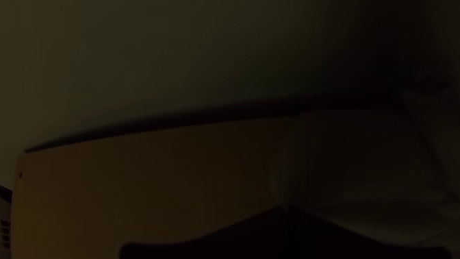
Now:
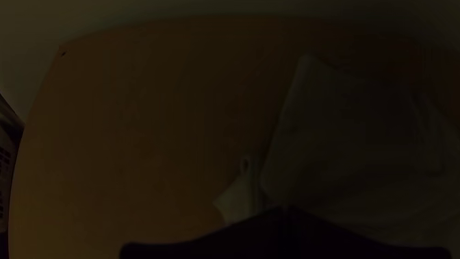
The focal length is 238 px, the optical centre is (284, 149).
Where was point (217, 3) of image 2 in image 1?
[178, 93]
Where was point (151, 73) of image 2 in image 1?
[111, 236]
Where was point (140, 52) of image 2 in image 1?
[92, 190]
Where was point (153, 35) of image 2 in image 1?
[103, 157]
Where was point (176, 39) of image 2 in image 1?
[130, 169]
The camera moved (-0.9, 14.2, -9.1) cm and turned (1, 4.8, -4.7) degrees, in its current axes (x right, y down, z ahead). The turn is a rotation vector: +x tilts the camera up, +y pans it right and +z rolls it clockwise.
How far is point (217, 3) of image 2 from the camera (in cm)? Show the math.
Match in image 1: (178, 93)
Lens distortion: too large to triangulate
Estimated depth ~ 26.2 cm
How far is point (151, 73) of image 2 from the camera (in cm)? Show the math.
Match in image 1: (111, 236)
Lens distortion: too large to triangulate
Estimated depth ~ 21.9 cm
